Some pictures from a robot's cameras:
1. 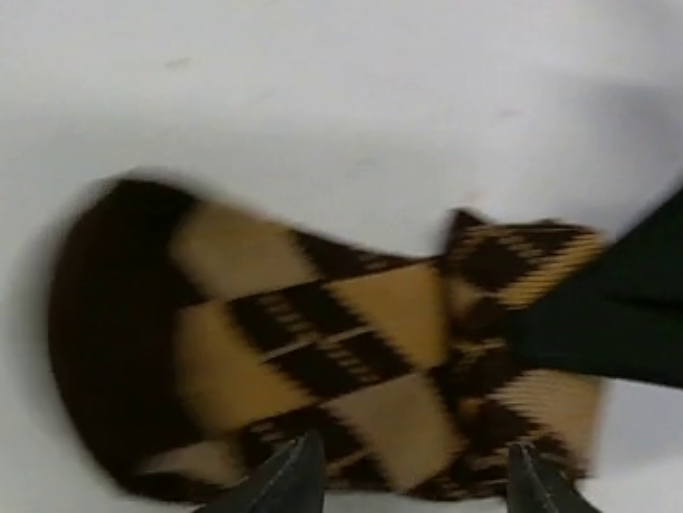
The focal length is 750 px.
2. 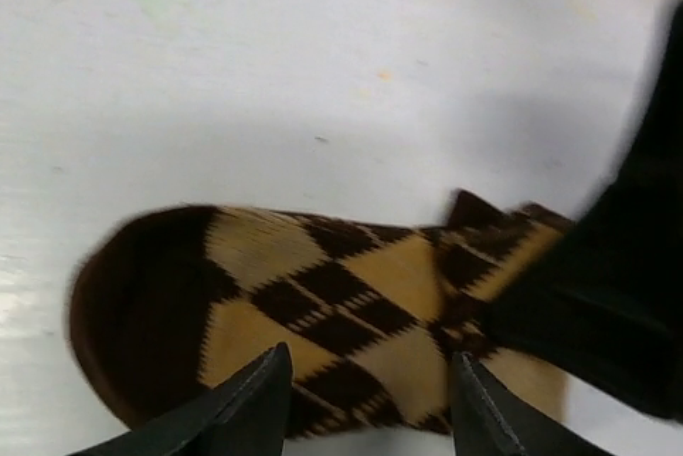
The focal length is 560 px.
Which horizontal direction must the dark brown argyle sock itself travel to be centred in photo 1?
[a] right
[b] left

a

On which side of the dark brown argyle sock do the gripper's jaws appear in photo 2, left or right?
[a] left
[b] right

b

